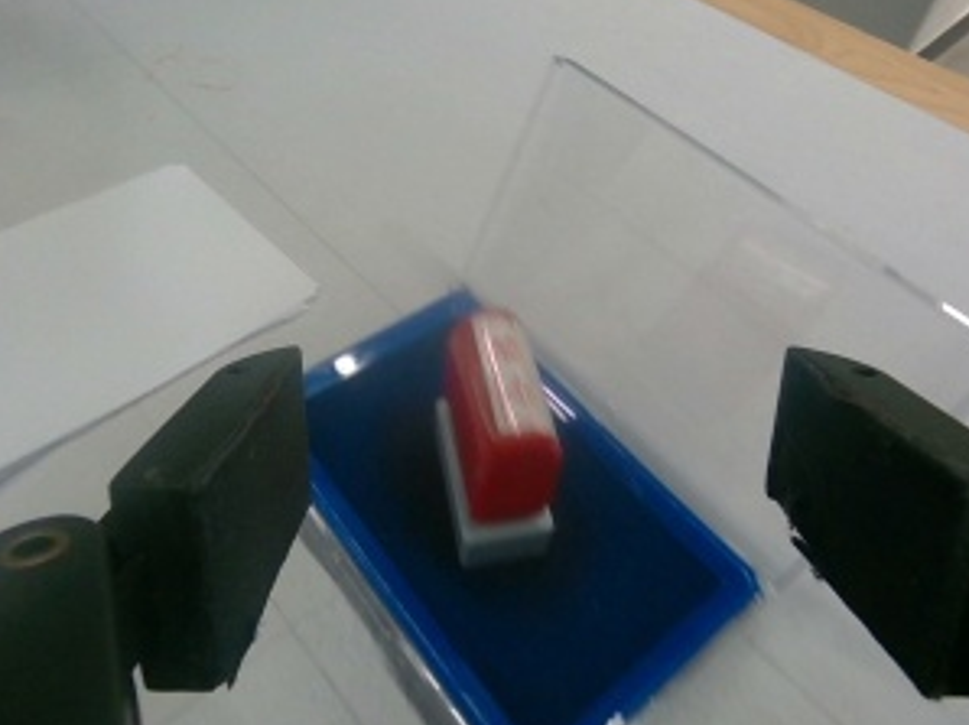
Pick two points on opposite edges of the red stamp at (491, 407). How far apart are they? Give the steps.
True size ≈ 6.4 cm
Endpoints: (474, 312), (519, 554)
Size in pixels = √((519 - 474)² + (554 - 312)²) = 246 px
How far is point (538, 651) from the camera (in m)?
0.17
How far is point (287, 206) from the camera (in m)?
0.29
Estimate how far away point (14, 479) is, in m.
0.21
